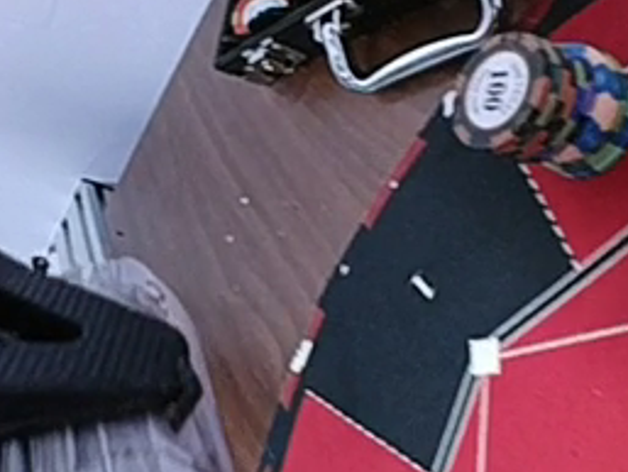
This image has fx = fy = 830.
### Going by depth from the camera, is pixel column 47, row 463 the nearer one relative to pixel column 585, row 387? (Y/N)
Y

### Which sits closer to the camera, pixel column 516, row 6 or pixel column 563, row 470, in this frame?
Pixel column 563, row 470

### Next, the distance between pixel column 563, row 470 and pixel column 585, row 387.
Around 2.5 cm

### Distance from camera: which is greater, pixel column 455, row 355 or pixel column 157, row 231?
Pixel column 157, row 231

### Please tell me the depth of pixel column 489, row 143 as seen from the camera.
Around 24.7 cm

